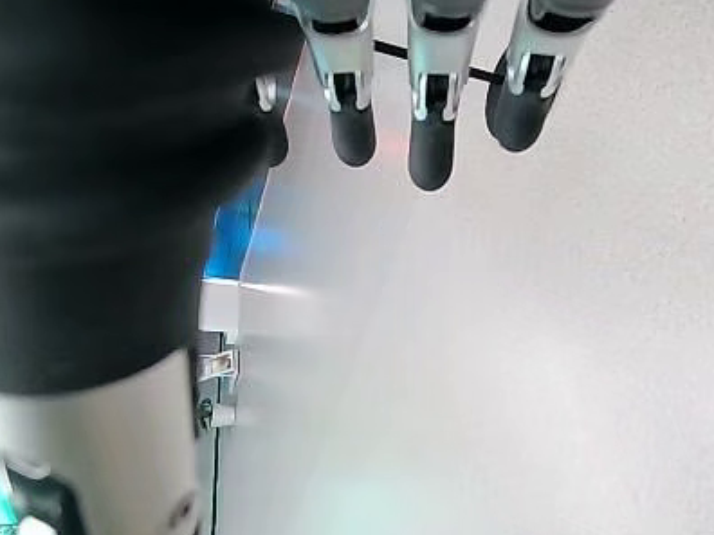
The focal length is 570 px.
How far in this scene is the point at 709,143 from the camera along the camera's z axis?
724 mm

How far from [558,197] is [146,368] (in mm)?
1019

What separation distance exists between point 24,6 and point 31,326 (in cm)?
3.0

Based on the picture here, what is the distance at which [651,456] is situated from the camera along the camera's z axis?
74.2cm

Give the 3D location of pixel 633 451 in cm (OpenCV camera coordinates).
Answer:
(37.7, 25.1, 76.9)

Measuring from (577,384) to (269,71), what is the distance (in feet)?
3.023

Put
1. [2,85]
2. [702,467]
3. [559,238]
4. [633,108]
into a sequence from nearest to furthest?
[2,85] → [702,467] → [633,108] → [559,238]

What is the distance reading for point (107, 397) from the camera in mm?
62

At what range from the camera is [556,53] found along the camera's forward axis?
129 millimetres

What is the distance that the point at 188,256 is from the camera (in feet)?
0.204

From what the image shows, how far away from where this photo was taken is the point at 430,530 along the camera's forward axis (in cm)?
127.9

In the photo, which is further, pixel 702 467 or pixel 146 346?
pixel 702 467

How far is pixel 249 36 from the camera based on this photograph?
5.9 cm

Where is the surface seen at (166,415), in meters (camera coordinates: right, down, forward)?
(-0.022, 0.018, 0.067)

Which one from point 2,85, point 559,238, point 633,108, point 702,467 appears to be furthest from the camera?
point 559,238

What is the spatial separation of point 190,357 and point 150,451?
0.039 ft

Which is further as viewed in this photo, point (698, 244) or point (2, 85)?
point (698, 244)

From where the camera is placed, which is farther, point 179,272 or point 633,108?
point 633,108

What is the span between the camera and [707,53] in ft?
2.443

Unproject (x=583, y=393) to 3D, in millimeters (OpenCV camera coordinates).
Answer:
(350, 196, 872)

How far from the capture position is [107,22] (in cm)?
5.2

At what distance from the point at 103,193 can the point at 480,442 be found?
3.805 feet

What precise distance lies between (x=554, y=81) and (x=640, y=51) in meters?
0.848
